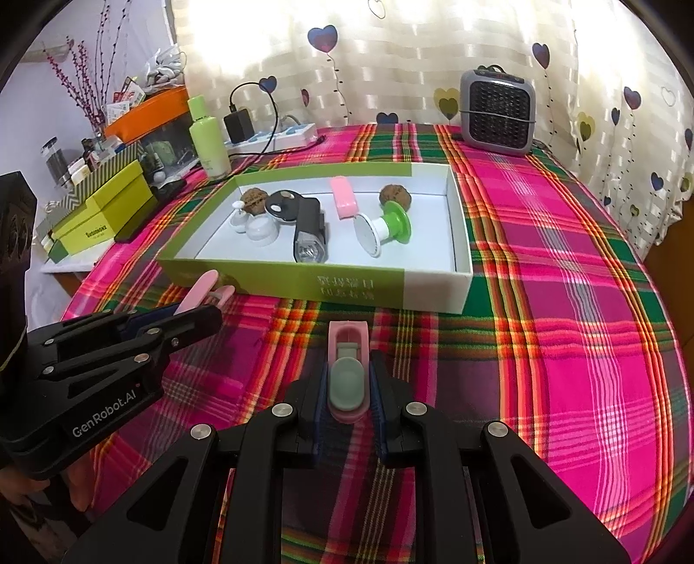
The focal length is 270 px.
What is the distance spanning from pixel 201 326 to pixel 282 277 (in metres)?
0.059

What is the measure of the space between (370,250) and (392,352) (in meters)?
0.080

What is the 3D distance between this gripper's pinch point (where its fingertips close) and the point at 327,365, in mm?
24

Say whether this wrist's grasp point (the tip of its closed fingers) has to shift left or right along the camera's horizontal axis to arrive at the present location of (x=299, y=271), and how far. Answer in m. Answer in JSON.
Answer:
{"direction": "left", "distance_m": 0.028}

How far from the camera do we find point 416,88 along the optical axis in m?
0.421

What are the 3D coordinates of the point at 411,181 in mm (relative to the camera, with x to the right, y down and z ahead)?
(65, -107, 239)

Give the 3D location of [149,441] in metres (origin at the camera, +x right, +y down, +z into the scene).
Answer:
(-0.130, 0.100, 0.120)

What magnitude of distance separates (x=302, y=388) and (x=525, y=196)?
29.5cm

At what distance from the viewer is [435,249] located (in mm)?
194

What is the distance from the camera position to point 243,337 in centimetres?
16.8

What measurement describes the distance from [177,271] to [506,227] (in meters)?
0.288

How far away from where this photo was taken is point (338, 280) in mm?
154

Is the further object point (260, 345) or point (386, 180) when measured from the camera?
point (386, 180)

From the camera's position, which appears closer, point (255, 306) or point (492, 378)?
point (492, 378)

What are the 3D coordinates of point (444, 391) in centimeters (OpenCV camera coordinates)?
(5.2, 5.2, 12.6)

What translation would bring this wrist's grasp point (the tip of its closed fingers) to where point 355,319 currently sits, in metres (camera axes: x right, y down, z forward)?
(0.005, -0.019, 0.035)

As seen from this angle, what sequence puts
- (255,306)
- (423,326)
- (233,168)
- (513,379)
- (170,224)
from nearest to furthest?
(513,379) → (423,326) → (255,306) → (170,224) → (233,168)

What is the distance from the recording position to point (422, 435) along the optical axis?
6.7cm

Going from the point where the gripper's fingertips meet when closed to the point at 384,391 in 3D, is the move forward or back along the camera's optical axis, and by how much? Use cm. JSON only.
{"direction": "back", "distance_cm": 4.2}

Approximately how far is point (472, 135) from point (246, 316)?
0.386m

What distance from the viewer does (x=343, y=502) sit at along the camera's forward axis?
96mm

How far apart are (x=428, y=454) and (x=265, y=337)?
5.15 inches

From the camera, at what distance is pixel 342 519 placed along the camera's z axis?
89 millimetres

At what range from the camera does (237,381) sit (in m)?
0.147

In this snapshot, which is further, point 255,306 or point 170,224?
point 170,224

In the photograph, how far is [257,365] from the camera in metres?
0.153

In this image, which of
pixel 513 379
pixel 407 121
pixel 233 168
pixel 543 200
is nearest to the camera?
pixel 513 379
